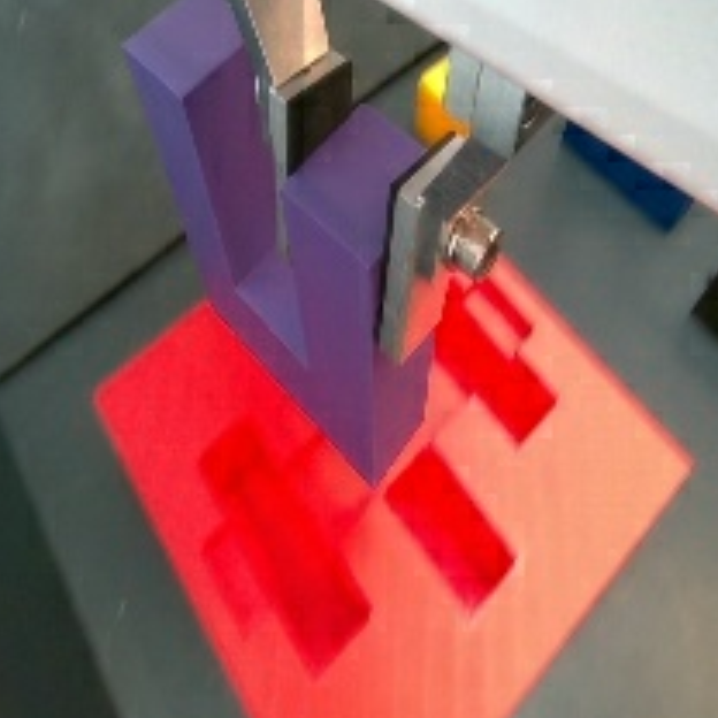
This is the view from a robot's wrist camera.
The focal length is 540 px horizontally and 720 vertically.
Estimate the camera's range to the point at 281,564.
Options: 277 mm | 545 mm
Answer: 277 mm
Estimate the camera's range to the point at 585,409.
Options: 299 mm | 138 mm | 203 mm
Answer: 299 mm
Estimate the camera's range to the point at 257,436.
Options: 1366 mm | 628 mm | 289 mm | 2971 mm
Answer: 289 mm
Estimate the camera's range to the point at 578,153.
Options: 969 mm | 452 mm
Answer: 452 mm
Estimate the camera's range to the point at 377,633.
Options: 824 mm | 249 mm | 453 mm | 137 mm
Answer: 249 mm
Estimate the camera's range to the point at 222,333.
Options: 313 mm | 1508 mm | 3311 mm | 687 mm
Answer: 313 mm
